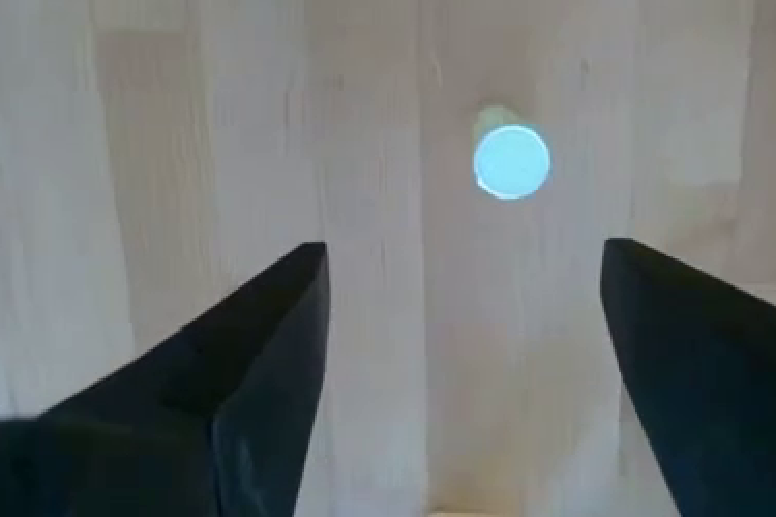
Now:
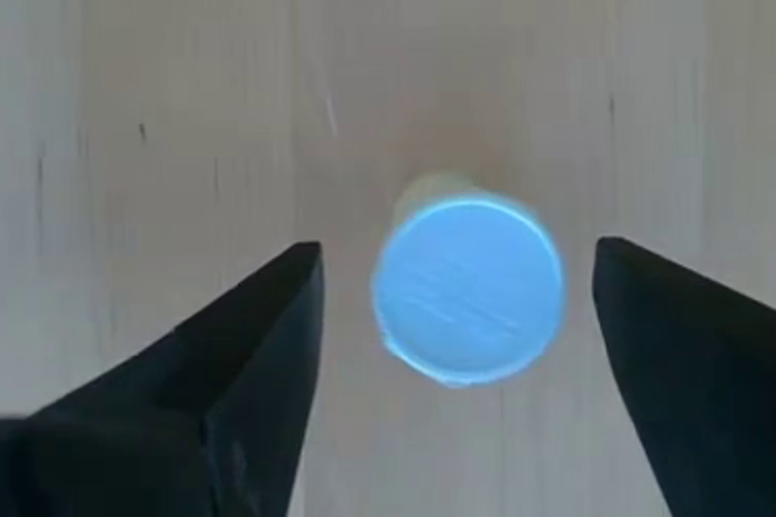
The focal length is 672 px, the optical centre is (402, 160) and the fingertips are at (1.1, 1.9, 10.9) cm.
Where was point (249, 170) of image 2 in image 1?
[396, 102]
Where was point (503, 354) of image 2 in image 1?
[531, 193]
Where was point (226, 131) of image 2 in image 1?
[384, 82]
